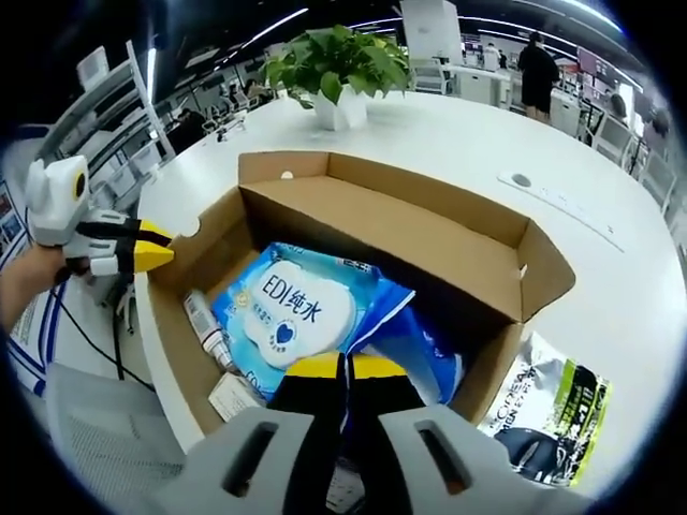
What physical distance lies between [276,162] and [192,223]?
10.39 inches

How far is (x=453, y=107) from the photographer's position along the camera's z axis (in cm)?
58.2

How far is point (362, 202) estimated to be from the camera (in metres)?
0.234

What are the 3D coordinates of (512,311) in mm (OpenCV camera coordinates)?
(90, 31, 94)

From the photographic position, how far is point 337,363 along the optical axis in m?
0.095

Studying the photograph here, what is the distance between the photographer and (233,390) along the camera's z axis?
0.115 m

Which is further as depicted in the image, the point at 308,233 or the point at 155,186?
the point at 155,186

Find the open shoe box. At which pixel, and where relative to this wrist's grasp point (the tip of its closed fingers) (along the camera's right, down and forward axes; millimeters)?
(429, 232), offset (63, -74, 60)

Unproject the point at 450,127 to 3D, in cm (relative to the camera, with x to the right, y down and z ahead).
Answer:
(26.8, -32.0, 46.2)

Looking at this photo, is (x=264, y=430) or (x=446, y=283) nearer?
(x=264, y=430)

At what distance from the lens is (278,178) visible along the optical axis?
0.282 m

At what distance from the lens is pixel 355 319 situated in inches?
5.10

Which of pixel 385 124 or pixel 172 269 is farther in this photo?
pixel 385 124

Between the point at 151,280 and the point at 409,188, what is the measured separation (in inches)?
12.64

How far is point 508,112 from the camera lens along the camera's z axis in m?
0.550

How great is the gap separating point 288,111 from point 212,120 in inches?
196.13

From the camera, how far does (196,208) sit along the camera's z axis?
43.1cm

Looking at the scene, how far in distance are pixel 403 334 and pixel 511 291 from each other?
0.252 ft
